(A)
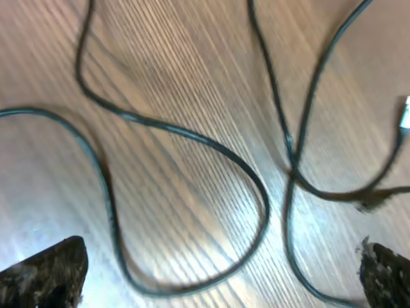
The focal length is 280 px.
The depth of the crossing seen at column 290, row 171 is 22.2 cm.
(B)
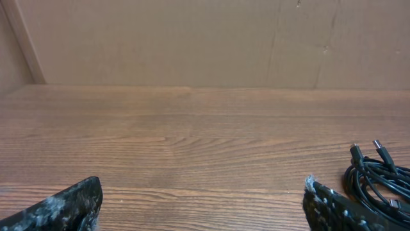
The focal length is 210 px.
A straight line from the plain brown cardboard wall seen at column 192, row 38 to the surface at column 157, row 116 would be 23.7 cm long.
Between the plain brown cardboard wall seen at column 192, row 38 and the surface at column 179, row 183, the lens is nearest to the surface at column 179, row 183.
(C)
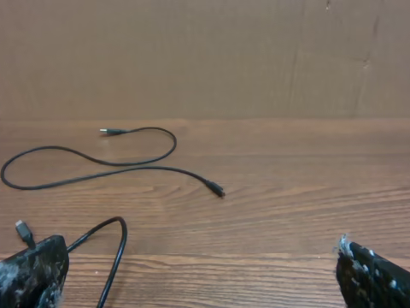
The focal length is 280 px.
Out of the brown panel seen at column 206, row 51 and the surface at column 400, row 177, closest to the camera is the surface at column 400, row 177.
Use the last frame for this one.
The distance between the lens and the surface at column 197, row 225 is 33.6 cm.
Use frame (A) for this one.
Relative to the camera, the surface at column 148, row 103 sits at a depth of 21.5 cm.
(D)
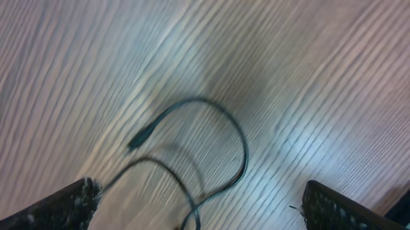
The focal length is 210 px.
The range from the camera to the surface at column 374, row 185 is 26.9 cm.
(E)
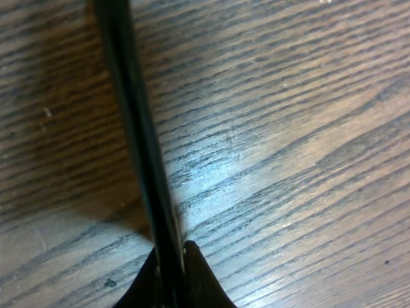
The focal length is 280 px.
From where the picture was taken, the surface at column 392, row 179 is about 11.7 cm away.
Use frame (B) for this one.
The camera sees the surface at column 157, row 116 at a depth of 47.1 cm.
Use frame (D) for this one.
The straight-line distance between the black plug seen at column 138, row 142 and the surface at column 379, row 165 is 30.5 cm.
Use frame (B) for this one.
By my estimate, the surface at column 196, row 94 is 57.8 cm from the camera.
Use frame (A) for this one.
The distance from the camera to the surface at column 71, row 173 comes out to 20.9 cm.
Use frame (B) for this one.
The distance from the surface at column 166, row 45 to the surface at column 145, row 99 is 16.0 cm.
